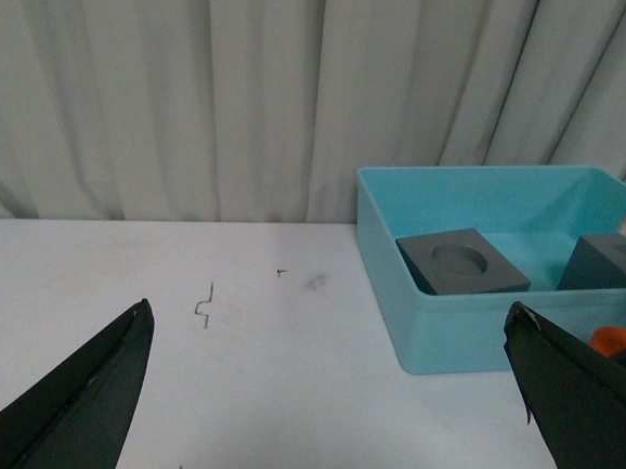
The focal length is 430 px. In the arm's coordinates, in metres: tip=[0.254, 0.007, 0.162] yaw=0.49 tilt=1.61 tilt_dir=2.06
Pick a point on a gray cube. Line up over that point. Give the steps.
Gray cube: at (453, 262)
Spot straight below the gripper: below the picture
Gap right in the picture ≈ 0.166 m
Gap up in the picture ≈ 0.272 m
Picture right, in the arm's axes = (cos(yaw), sin(yaw)) = (cos(0.49), sin(0.49)) = (0.882, 0.471)
Picture up, in the arm's axes = (-sin(yaw), cos(yaw)) = (-0.471, 0.882)
Move = gap right × picture right + gap up × picture up = 0.166 × (0.882, 0.471) + 0.272 × (-0.471, 0.882) = (0.018, 0.318) m
Goal = tip + move = (0.254, 0.007) + (0.018, 0.318) = (0.272, 0.325) m
Length of the move = √(0.018² + 0.318²) = 0.319 m
Lined up to begin with (within 0.02 m)? 0.319 ≥ 0.02, so no
